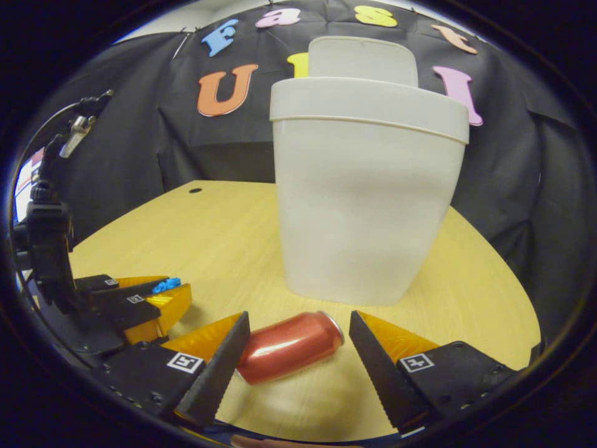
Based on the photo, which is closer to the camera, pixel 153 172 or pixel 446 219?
pixel 446 219

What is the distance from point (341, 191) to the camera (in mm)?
176

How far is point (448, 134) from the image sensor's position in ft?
0.381

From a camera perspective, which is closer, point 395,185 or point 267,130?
point 395,185

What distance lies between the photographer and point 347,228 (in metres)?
0.193

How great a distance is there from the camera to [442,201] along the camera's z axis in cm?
15.0

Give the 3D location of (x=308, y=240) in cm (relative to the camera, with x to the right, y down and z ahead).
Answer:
(1.0, 2.0, 21.6)

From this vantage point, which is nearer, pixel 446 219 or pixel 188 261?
pixel 188 261

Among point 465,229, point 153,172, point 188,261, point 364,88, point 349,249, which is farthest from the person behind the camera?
point 153,172

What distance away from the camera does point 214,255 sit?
34.1 cm

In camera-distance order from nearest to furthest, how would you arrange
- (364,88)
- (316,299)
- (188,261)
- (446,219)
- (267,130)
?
1. (364,88)
2. (316,299)
3. (188,261)
4. (446,219)
5. (267,130)

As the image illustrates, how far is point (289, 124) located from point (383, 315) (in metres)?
0.274

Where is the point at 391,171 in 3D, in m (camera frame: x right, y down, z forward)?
(0.080, -0.052, 0.153)

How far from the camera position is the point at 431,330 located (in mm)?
181

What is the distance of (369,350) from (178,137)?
1.099m

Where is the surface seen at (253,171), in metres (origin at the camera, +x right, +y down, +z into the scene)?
(-0.186, -0.247, 0.782)

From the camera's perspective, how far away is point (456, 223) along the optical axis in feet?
1.541

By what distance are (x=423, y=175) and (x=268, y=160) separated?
2.238ft

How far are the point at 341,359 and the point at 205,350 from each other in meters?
0.156

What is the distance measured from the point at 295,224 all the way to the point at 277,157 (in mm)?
81

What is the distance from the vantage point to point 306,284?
0.249 meters

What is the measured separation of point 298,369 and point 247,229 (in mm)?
348

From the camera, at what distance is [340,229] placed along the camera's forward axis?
19.6cm
